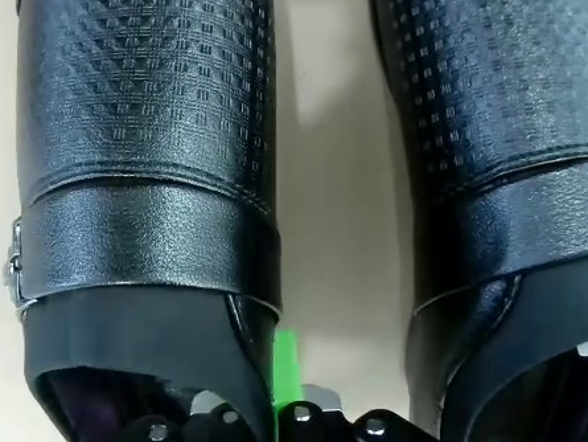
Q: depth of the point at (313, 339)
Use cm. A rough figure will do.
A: approx. 20 cm
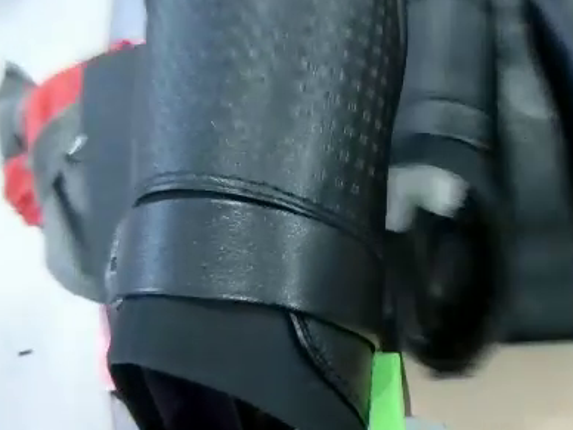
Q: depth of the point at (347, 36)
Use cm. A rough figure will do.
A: approx. 12 cm
